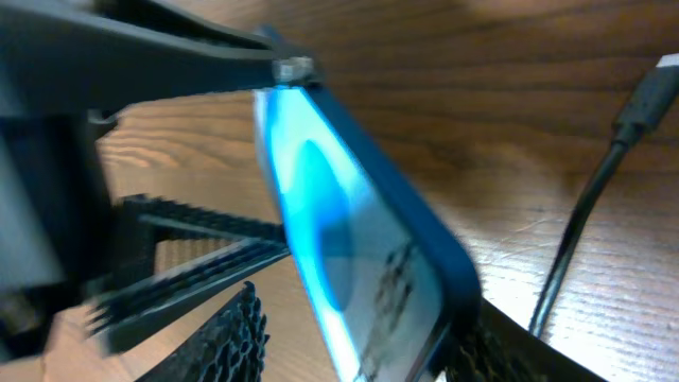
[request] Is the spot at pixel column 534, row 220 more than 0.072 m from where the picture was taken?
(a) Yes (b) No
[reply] (a) Yes
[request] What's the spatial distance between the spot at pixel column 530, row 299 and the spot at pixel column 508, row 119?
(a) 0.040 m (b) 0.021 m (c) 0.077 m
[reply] (c) 0.077 m
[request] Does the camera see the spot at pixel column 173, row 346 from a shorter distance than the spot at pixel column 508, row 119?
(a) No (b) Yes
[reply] (a) No
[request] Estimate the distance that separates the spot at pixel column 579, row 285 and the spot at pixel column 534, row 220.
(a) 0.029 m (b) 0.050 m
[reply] (a) 0.029 m
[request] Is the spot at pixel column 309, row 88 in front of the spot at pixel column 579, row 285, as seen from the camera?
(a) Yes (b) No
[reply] (a) Yes
